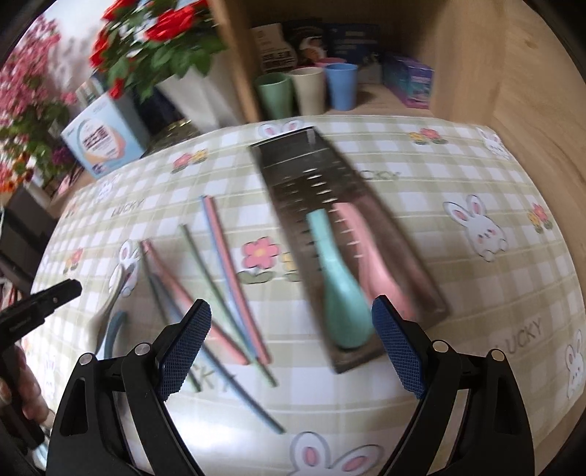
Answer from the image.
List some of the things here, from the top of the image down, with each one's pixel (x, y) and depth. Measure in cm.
blue cup: [342, 78], 36.3 cm
purple box: [410, 80], 35.9 cm
beige cup: [309, 82], 36.4 cm
green cup: [274, 90], 35.5 cm
dark brown plastic tray: [303, 173], 29.8 cm
pink plastic spoon: [375, 280], 18.5 cm
pink straw: [180, 294], 22.8 cm
green straw: [218, 295], 22.0 cm
teal plastic spoon: [348, 316], 17.3 cm
blue straw: [177, 316], 21.3 cm

